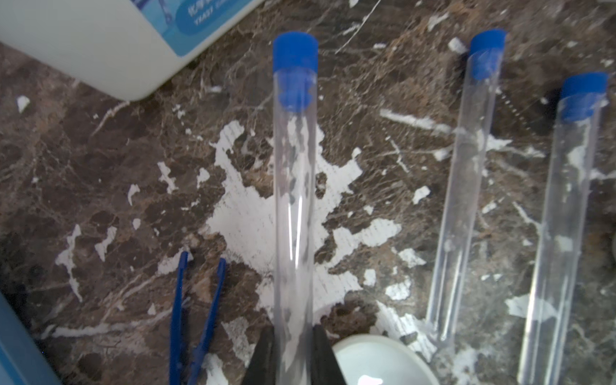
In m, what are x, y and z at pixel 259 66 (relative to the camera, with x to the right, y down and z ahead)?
(-0.031, -0.074, 0.154)

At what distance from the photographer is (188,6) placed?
11.6cm

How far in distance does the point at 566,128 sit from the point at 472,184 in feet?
0.195

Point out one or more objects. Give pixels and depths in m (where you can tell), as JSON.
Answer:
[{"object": "clear blue-capped test tube", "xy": [293, 194]}, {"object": "white bowl", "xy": [385, 377], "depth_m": 0.122}]

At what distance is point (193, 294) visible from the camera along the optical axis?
0.142 meters

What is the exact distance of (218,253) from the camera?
0.144m

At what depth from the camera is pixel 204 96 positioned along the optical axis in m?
0.153

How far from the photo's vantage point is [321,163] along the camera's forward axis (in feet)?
0.486

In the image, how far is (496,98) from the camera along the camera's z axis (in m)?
0.151

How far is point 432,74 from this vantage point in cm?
15.2

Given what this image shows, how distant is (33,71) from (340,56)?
0.687ft

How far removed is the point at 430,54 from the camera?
15.3cm

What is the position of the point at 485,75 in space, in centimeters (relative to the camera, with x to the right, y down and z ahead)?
(9.5, -5.9, 13.9)

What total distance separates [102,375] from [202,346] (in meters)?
0.071

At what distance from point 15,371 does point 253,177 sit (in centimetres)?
18.4
